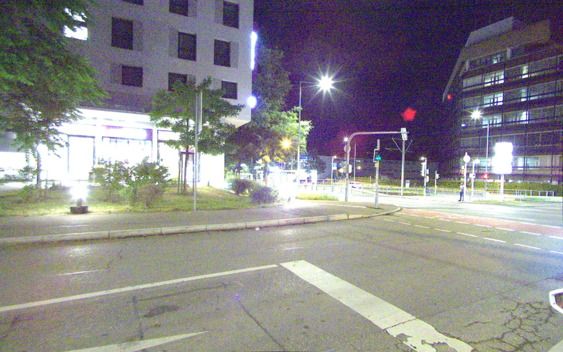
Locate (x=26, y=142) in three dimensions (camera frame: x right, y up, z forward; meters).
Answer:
(-7.41, 0.98, 8.32)

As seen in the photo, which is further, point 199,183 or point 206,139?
point 199,183

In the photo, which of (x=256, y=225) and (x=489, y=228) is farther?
(x=489, y=228)

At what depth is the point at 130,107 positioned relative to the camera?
16279 millimetres

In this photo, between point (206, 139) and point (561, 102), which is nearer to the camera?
point (206, 139)

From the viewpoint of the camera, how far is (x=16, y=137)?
8.27 meters

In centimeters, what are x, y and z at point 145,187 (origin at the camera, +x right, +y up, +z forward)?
(-445, -30, 927)

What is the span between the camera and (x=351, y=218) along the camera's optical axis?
10305mm

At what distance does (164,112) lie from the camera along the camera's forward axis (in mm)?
16930

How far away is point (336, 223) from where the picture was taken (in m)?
8.96

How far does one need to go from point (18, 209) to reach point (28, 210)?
467 millimetres

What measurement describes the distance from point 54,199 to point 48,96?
330 centimetres

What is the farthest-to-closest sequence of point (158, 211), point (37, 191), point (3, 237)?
point (37, 191), point (158, 211), point (3, 237)

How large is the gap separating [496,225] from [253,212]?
810cm

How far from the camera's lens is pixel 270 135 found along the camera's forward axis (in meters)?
30.4

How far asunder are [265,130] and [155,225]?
25.7 metres

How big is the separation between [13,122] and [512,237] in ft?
46.3

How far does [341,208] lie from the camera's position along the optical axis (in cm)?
1204

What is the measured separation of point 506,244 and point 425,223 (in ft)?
9.67

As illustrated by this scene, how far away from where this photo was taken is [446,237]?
7.32m

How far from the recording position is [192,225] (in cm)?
722

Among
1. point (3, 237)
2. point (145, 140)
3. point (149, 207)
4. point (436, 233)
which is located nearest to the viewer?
point (3, 237)

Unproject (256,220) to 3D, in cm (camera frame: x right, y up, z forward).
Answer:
(-79, -116, 823)
